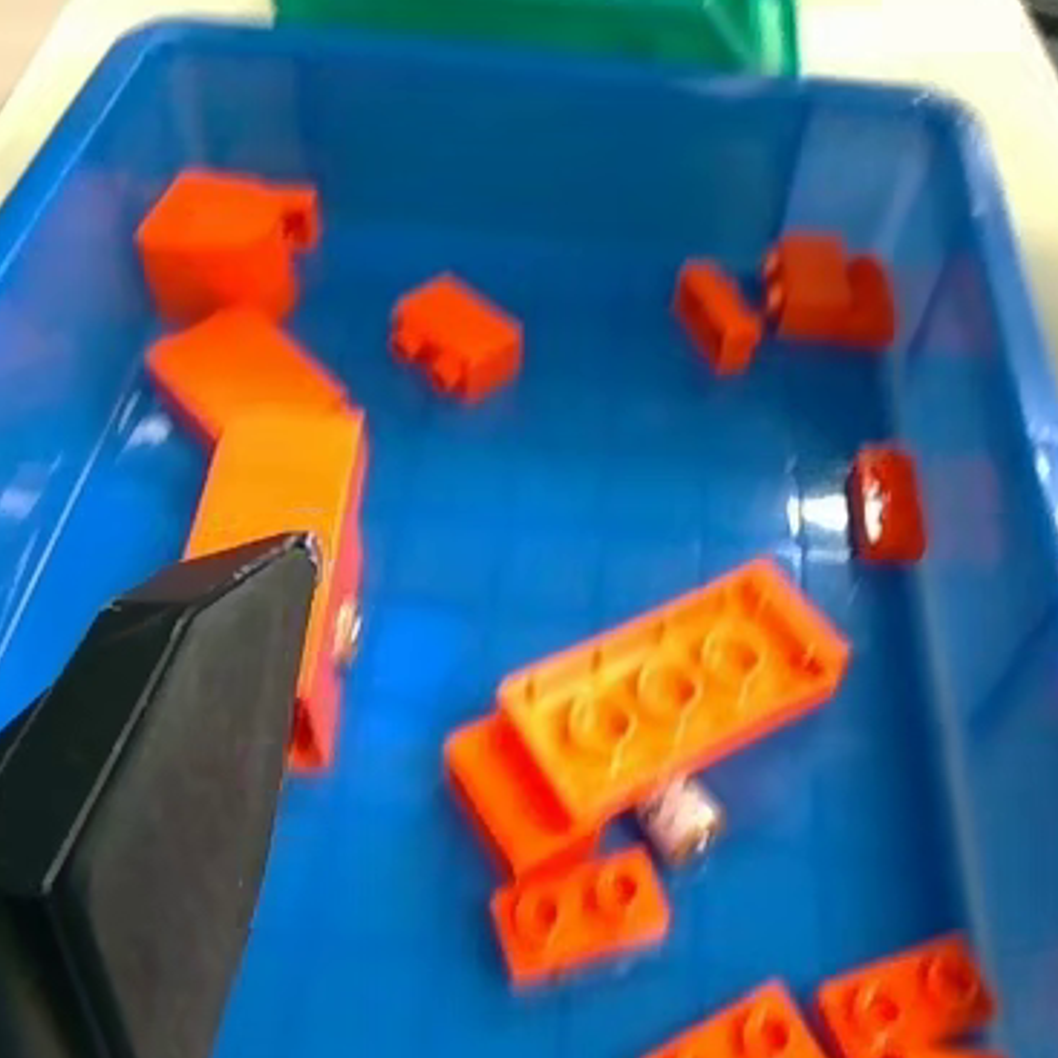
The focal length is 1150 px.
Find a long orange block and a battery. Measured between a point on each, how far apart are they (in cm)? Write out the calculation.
Long orange block: pixel (627, 713), depth ≈ 20.8 cm
Battery: pixel (678, 817), depth ≈ 20.8 cm
Difference in the image plane ≈ 2.1 cm
Depth difference = 20.8 - 20.8 = 0.0 cm
Straight-line distance = sqrt(difference in the image plane^2 + depth difference^2) = sqrt(2.1^2 + 0.0^2) = 2.1 cm
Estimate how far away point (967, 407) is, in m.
0.25
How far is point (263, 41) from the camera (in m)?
0.30
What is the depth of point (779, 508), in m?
0.27
